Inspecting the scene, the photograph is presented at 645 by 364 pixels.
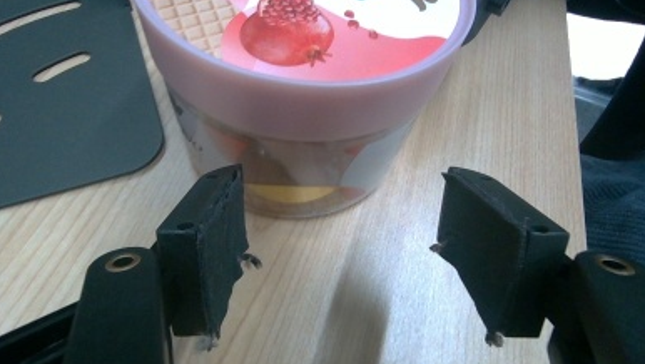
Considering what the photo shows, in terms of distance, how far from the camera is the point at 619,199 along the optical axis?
21.5 centimetres

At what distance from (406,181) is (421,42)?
0.072 metres

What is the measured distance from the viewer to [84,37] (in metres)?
0.172

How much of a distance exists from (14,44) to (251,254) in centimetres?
15.3

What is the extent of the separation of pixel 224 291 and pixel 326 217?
0.218ft

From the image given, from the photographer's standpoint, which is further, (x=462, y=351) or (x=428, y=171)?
(x=428, y=171)

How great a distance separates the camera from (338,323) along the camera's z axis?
0.123m

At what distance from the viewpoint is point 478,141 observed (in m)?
0.172

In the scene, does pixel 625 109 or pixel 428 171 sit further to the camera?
pixel 625 109

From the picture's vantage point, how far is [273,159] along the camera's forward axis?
10.4cm

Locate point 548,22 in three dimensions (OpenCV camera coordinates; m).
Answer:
(0.142, -0.100, 0.230)

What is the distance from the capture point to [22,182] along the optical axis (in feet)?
0.428

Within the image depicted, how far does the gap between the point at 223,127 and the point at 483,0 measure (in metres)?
0.101

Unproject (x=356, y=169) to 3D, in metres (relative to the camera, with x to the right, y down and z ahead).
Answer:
(0.011, -0.004, 0.116)

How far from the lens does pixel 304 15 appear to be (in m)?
0.092

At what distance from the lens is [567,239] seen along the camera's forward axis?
70 millimetres

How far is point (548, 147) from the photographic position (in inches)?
6.93

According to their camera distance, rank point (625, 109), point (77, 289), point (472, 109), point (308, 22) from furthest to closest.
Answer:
point (625, 109), point (472, 109), point (77, 289), point (308, 22)

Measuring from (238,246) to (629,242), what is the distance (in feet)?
0.665

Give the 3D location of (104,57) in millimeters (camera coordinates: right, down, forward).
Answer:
(-103, -59, 167)

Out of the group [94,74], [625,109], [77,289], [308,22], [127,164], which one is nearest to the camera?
[308,22]

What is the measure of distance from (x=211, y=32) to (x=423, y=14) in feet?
0.186

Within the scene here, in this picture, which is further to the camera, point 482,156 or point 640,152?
point 640,152
